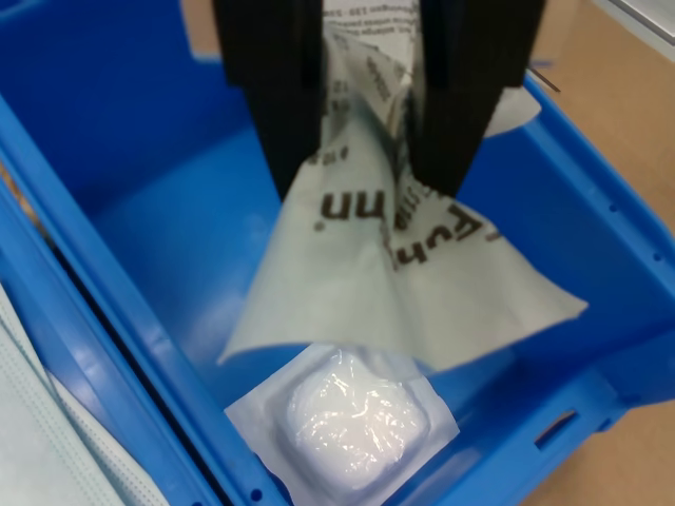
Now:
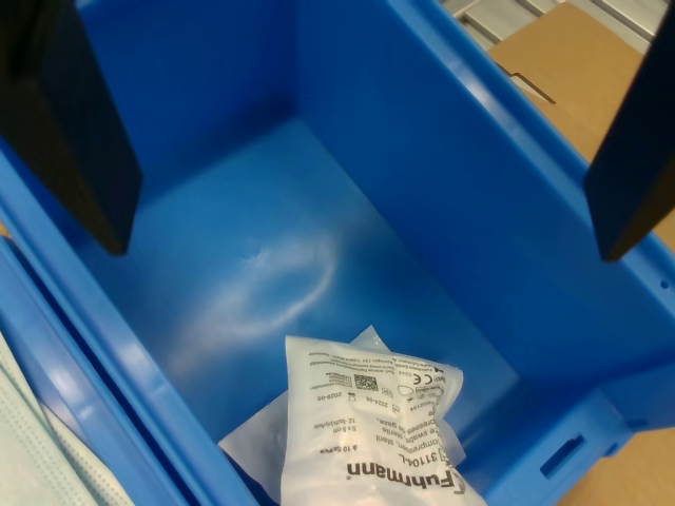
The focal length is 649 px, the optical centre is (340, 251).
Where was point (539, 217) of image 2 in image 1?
[538, 194]
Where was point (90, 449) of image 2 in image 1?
[93, 416]
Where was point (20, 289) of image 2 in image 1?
[30, 247]
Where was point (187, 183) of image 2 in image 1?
[192, 161]
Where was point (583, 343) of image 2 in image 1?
[579, 320]
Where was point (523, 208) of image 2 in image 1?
[523, 185]
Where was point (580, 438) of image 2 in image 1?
[574, 412]
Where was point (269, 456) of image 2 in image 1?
[268, 427]
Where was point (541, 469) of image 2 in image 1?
[535, 442]
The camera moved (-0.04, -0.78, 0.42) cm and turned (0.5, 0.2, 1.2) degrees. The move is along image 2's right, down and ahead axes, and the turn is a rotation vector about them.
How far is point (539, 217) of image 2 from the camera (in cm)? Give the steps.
Match in image 1: (538, 194)
Lens distortion: small
Corrected for the turn = (538, 194) rotated by (-0.5, -0.2, -1.2) degrees = (534, 196)
Shift in y = 196 - 217 = -21 px
Pixels from centre = 196 - 251 = -55 px
Depth = (focal length * move down - pixels from centre * move ahead) / shift = (649 * (-0.78) - (-55) * 0.42) / (-21) = (-506.22 - (-23.1)) / (-21) = -483.12 / (-21) = 23.0 cm
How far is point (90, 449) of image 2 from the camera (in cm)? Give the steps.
Match in image 1: (93, 416)
Lens distortion: small
Corrected for the turn = (93, 416) rotated by (-0.5, -0.2, -1.2) degrees = (93, 427)
Shift in y = 427 - 449 = -22 px
Pixels from centre = 427 - 251 = 176 px
Depth = (focal length * move down - pixels from centre * move ahead) / shift = (649 * (-0.78) - 176 * 0.42) / (-22) = (-506.22 - 73.92) / (-22) = -580.14 / (-22) = 26.4 cm
